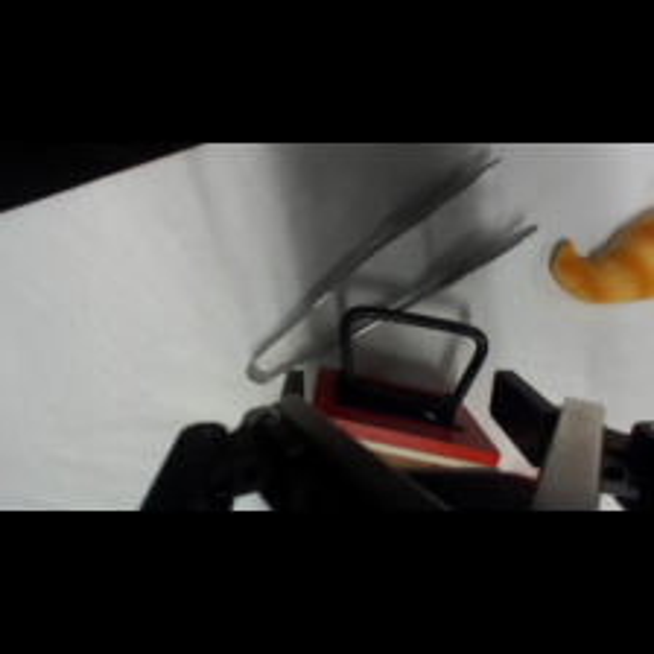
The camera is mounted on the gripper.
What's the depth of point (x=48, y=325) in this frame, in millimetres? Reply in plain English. It's about 301 millimetres away.
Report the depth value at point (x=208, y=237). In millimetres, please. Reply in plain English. 273 millimetres from the camera.
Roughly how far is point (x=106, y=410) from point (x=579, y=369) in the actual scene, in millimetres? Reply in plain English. Somewhere around 402 millimetres.
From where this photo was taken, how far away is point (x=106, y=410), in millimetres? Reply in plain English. It's 319 millimetres away.
